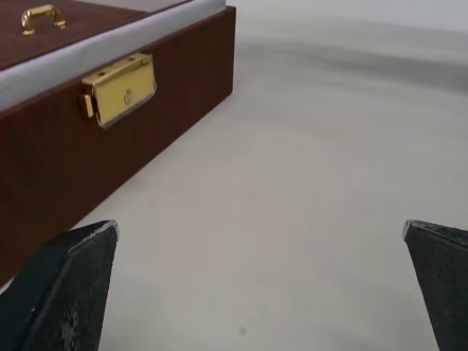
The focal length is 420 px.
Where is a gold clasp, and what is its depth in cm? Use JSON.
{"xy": [120, 90], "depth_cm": 15.1}
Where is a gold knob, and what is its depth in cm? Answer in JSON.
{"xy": [41, 12], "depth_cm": 15.2}
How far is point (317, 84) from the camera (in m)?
0.283
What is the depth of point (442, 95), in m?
0.271
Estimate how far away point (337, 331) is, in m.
0.120
